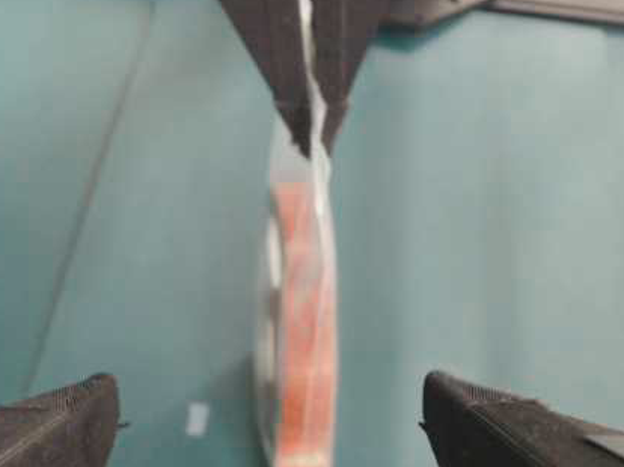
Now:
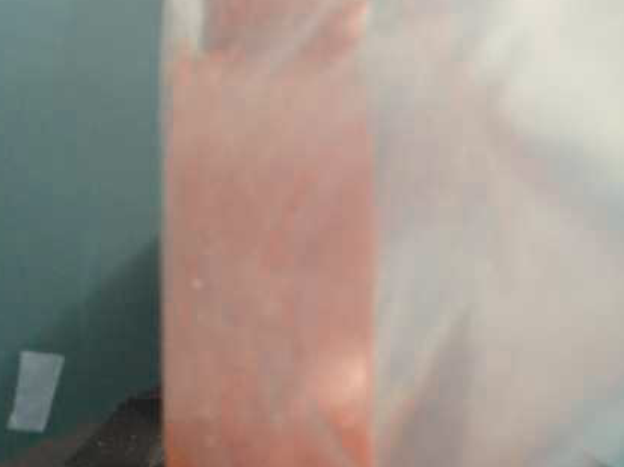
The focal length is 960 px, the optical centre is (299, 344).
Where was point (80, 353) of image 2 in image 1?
[217, 404]
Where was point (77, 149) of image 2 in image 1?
[212, 322]
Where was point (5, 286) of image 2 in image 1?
[183, 377]
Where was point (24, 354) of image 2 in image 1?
[193, 404]
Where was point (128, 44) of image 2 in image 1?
[233, 276]
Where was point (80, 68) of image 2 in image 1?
[212, 287]
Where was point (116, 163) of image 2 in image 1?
[230, 327]
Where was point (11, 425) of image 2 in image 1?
[189, 431]
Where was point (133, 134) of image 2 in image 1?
[237, 315]
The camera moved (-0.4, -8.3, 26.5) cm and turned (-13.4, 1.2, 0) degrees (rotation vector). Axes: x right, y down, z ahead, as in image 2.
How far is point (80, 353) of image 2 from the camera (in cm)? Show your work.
In image 1: (217, 404)
Lens distortion: small
Without the rotation = (217, 404) rotated by (13.4, -1.2, 0) degrees = (195, 178)
Shift in y = 178 - 353 = -175 px
Pixels from centre = 178 - 344 = -166 px
Depth = (focal length · move down - pixels from centre · move ahead) / shift = (960 · (-8.3) - (-166) · 26.5) / (-175) = (-7968 - (-4399)) / (-175) = -3569 / (-175) = 20.4 cm
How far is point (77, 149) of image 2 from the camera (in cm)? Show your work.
In image 1: (212, 322)
Lens distortion: small
Without the rotation = (212, 322) rotated by (13.4, -1.2, 0) degrees = (188, 92)
Shift in x = 188 - 77 = 111 px
Pixels from centre = 188 - 299 = -111 px
Depth = (focal length · move right - pixels from centre · move ahead) / shift = (960 · (-0.4) - (-111) · 26.5) / 111 = (-384 - (-2941.5)) / 111 = 2557.5 / 111 = 23.0 cm
